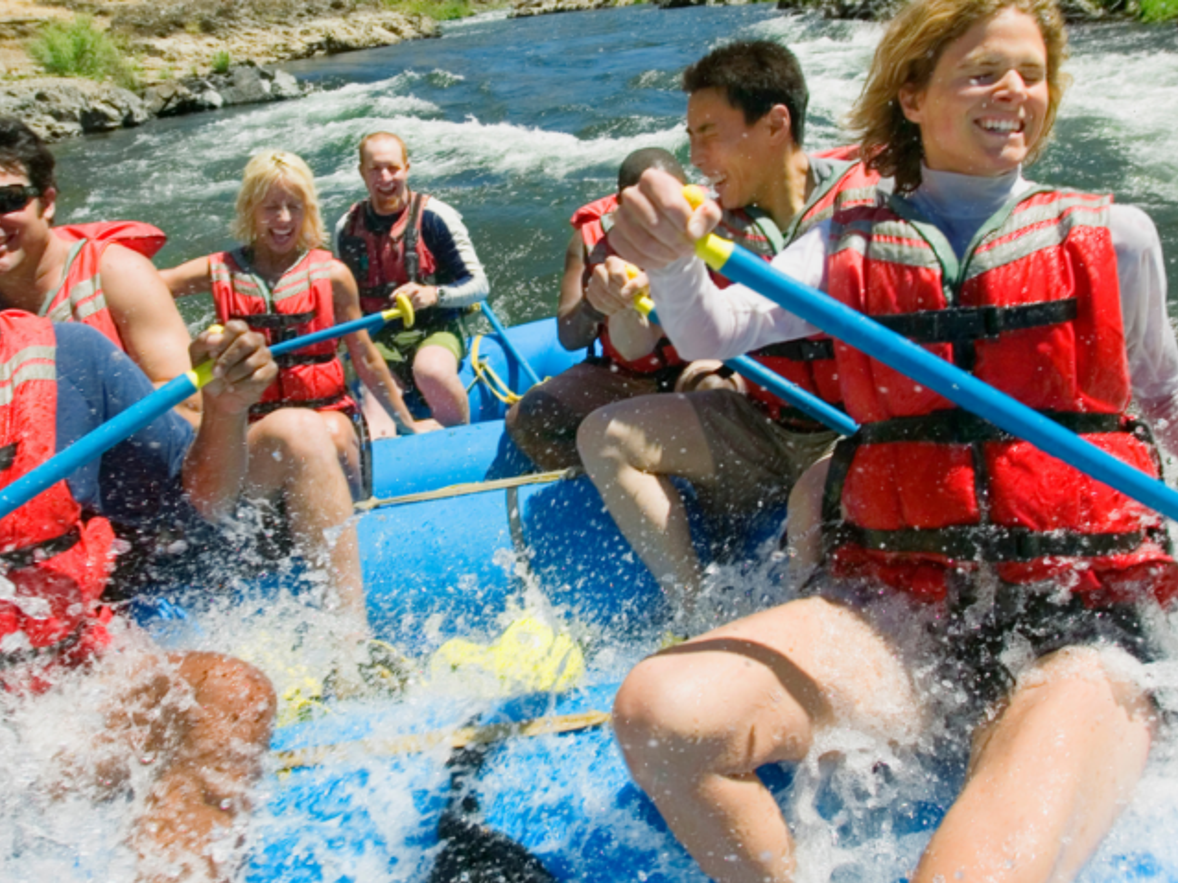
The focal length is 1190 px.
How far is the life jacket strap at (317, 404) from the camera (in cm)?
362.1
